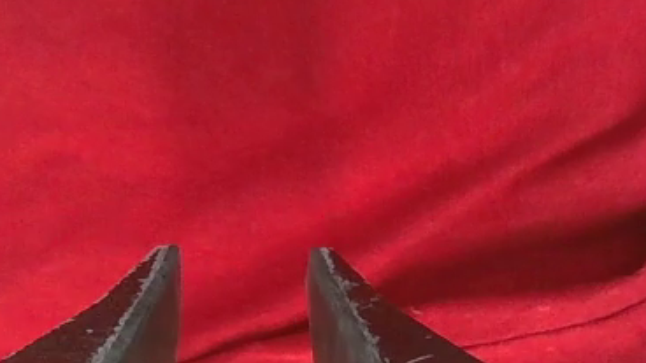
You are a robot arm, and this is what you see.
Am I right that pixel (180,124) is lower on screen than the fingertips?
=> No.
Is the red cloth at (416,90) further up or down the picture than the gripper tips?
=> Up.
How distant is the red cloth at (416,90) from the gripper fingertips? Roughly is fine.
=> Around 61mm.
